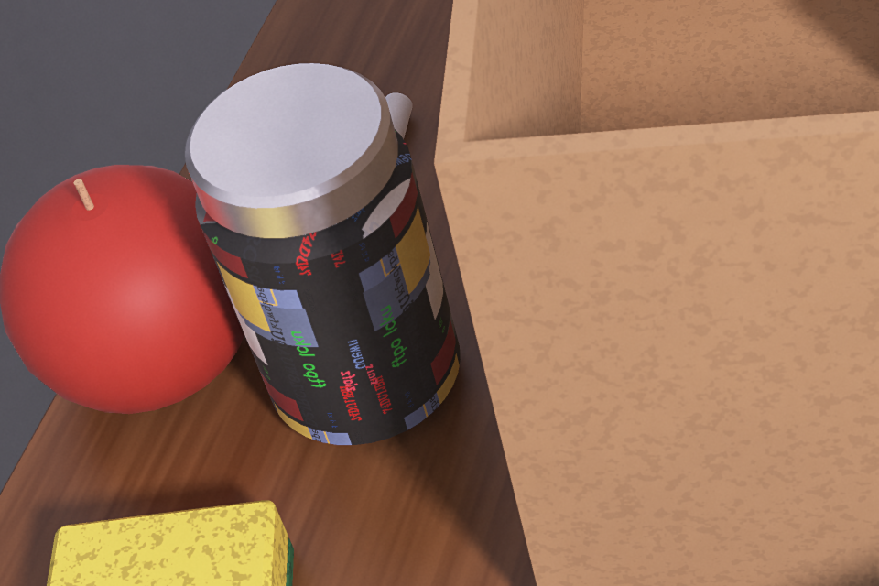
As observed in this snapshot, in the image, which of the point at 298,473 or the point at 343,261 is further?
the point at 298,473

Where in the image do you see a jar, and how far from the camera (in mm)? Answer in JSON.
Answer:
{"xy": [325, 251], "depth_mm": 412}

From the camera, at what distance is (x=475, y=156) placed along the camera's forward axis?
0.991 feet

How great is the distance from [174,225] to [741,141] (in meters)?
0.215

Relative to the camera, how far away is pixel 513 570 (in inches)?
17.29

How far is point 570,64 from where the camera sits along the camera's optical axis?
20.86 inches

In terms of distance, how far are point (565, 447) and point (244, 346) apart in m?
0.174

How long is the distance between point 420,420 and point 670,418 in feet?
0.425

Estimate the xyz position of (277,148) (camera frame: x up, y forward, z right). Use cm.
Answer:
(3.7, 41.3, -4.2)

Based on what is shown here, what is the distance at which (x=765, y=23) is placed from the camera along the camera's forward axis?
570 millimetres

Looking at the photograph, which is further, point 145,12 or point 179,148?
point 145,12

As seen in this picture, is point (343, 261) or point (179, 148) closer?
point (343, 261)

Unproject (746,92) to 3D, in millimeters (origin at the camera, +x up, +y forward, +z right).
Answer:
(69, 547, 105)

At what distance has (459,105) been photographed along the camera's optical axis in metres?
0.313

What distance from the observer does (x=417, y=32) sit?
606 millimetres

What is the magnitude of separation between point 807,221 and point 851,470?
0.083 m

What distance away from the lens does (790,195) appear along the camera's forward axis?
0.989 feet

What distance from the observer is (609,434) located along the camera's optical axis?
0.362m
